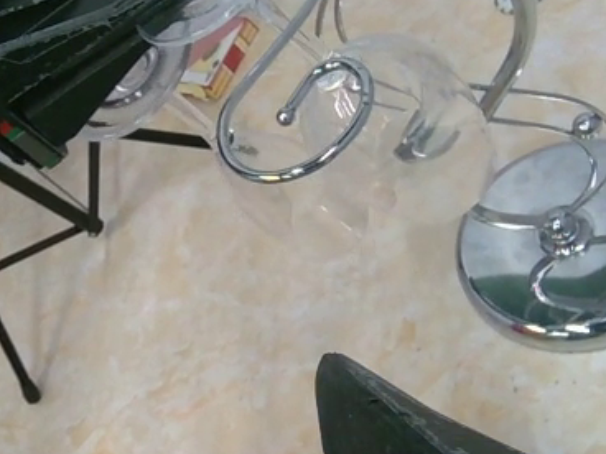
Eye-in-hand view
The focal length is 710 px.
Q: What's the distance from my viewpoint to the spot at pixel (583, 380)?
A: 48.1 cm
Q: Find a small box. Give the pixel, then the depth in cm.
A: (237, 43), 78.9 cm
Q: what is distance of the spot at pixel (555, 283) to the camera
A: 49.9 cm
